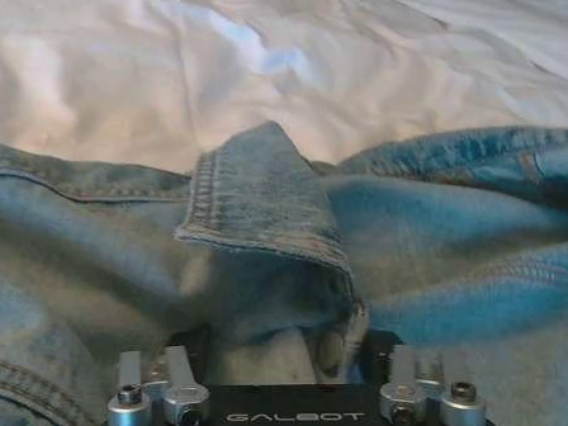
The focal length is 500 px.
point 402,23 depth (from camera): 0.933 meters
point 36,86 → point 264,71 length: 0.245 meters
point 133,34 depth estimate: 0.483 meters
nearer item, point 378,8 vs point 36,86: Point 36,86
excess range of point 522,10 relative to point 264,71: 0.486 meters
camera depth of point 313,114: 0.479 meters
